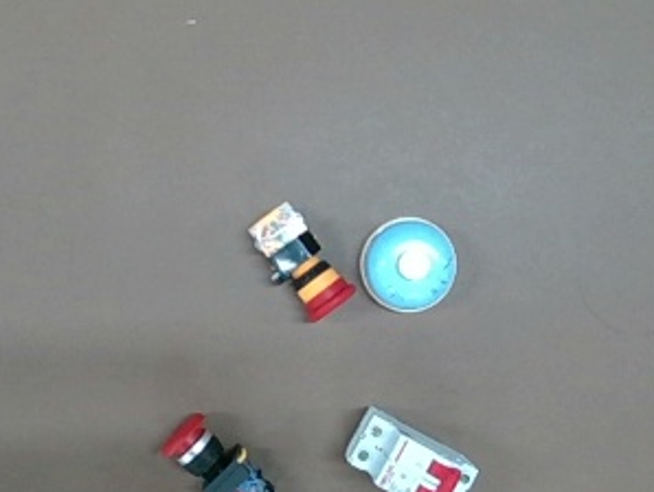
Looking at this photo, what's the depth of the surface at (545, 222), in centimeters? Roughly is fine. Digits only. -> 59
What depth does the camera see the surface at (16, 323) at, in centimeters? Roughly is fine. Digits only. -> 57
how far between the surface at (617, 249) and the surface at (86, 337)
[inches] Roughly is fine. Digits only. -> 14
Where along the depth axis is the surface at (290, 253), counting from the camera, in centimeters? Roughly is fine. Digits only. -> 55
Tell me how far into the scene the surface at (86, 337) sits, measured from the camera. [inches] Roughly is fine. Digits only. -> 23
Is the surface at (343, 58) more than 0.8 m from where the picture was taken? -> no
